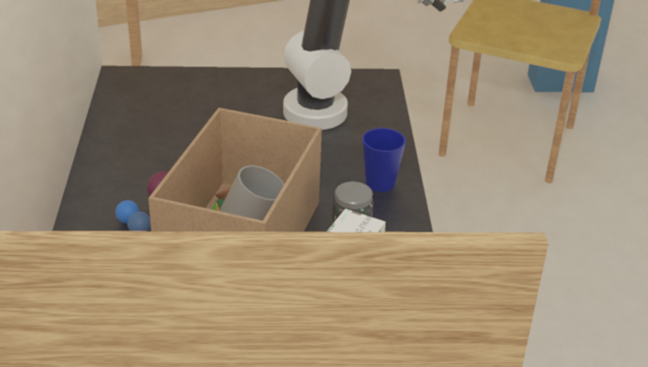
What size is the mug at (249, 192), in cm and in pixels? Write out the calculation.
Physical size ≈ 7.5 cm
Opposite edges: (232, 184), (272, 204)
Size in the image = √((272 - 232)² + (204 - 184)²) = 45 px
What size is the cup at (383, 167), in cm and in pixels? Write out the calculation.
Physical size ≈ 12.2 cm
Opposite edges: (383, 128), (383, 191)
Size in the image = 191 - 128 = 63 px
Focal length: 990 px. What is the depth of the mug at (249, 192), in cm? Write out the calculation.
Distance from the camera = focal length × physical size / size in the image = 990 × 7.5 / 45 = 165.0 cm
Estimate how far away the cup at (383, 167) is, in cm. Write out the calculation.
Distance from the camera = focal length × physical size / size in the image = 990 × 12.2 / 63 = 191.7 cm
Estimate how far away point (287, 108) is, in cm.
210.4
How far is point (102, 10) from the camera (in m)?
4.17
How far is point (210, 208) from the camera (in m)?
1.86
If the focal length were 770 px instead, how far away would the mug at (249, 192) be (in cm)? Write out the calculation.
Distance from the camera = focal length × physical size / size in the image = 770 × 7.5 / 45 = 128.3 cm
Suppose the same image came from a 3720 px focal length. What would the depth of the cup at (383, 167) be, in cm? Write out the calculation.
Distance from the camera = focal length × physical size / size in the image = 3720 × 12.2 / 63 = 720.4 cm
